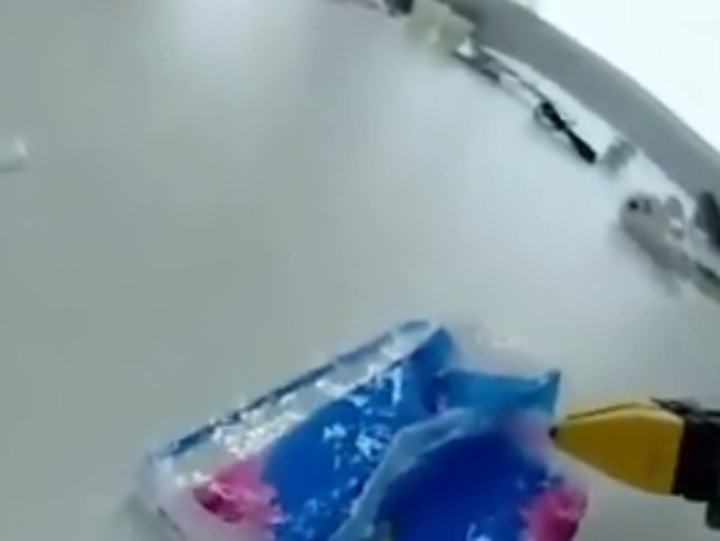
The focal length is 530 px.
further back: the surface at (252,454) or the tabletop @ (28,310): The tabletop @ (28,310).
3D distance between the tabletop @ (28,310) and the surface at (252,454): 114 mm.
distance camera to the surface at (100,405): 162 mm.
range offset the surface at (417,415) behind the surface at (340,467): 24 mm.
